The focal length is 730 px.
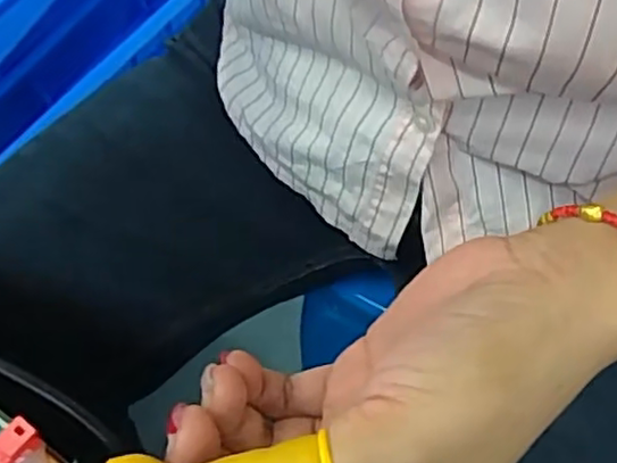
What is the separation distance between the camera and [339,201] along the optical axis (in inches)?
16.98

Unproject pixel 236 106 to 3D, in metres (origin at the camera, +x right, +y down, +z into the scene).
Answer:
(-0.042, -0.076, 0.470)

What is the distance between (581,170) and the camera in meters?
0.336

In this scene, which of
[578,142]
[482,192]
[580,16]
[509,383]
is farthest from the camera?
[482,192]

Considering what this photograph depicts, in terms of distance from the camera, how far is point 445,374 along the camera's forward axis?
7.41 inches

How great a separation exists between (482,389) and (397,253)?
0.244 metres

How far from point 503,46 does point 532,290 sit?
0.298 feet

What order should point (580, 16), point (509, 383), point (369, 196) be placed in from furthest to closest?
point (369, 196)
point (580, 16)
point (509, 383)

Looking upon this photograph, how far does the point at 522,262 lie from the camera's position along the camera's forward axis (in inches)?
8.48

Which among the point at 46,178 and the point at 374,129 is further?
the point at 46,178

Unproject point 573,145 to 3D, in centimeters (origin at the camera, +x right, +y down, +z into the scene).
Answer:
(12.4, -4.0, 33.1)

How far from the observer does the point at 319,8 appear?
14.47 inches

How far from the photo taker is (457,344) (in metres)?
0.193

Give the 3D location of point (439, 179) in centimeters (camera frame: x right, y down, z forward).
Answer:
(6.9, -2.7, 37.8)

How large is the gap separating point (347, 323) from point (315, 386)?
323 millimetres

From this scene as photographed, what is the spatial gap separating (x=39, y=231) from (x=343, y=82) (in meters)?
0.225

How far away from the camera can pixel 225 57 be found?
0.488m

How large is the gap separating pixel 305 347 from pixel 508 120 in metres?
0.357

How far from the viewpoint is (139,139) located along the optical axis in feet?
1.640

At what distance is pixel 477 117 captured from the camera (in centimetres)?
34.3

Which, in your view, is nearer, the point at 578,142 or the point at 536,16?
the point at 536,16

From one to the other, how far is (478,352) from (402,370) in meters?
0.021

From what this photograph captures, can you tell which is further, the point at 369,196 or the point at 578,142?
the point at 369,196
